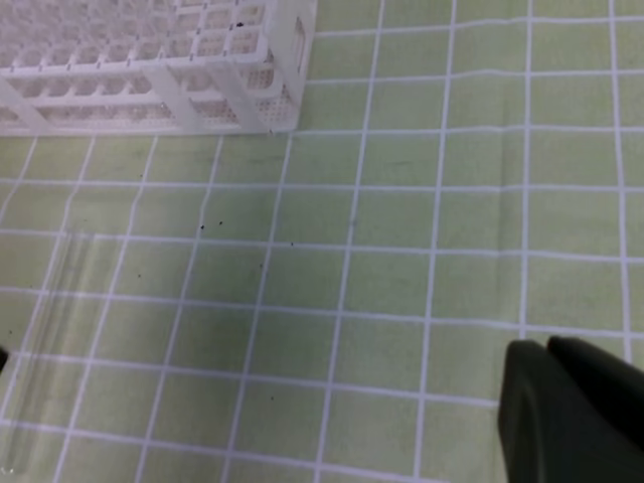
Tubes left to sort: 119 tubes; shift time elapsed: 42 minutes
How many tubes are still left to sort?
There are 119 tubes left to sort.
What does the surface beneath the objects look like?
Green with pale grid lines
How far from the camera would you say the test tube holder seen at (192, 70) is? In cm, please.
34.9
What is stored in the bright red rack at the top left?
The rack is white, not red
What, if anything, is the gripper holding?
The gripper doesn't appear to be holding anything.
